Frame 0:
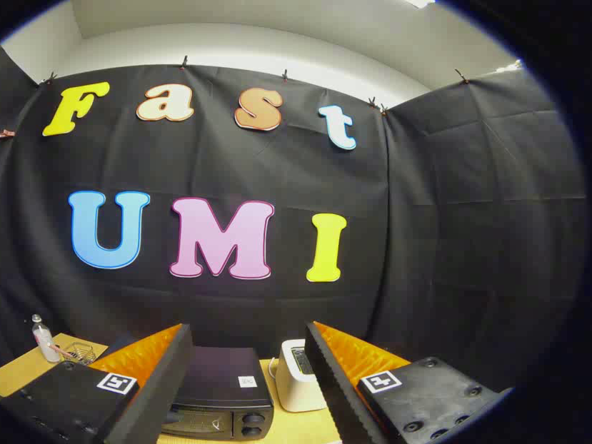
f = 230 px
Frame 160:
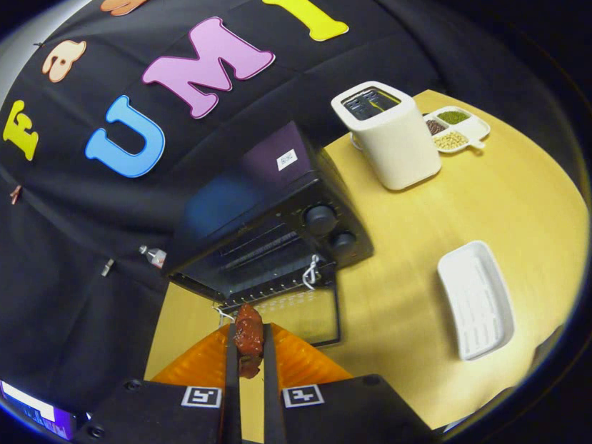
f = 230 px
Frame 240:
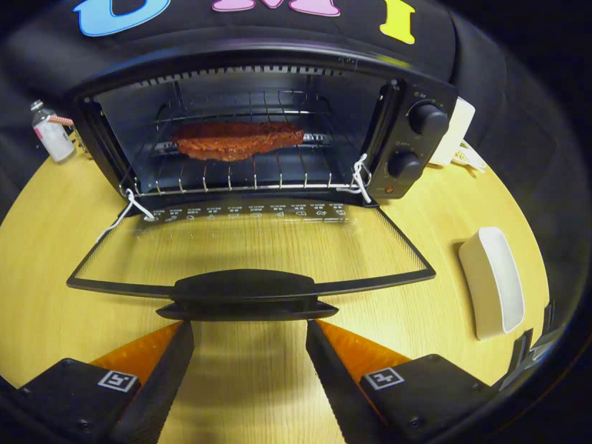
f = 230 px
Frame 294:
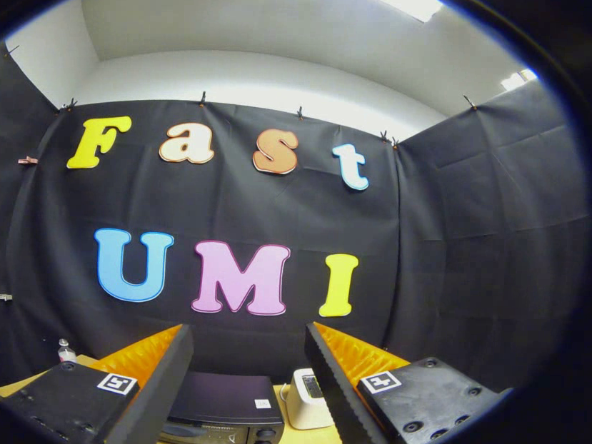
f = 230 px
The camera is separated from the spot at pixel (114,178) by eighty-two centimetres.
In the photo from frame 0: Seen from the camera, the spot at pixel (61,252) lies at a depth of fifty-three centimetres.
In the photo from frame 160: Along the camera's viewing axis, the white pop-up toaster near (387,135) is thirty-two centimetres out.
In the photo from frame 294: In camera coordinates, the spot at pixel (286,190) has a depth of one hundred eight centimetres.
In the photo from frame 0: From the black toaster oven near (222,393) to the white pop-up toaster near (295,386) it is seventeen centimetres.
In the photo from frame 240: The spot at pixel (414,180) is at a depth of twenty-four centimetres.
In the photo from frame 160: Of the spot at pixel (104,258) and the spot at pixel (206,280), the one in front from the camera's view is the spot at pixel (206,280).
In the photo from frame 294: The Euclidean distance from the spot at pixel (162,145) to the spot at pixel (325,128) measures ninety-two centimetres.
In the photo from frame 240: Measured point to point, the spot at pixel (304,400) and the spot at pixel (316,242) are eighteen centimetres apart.
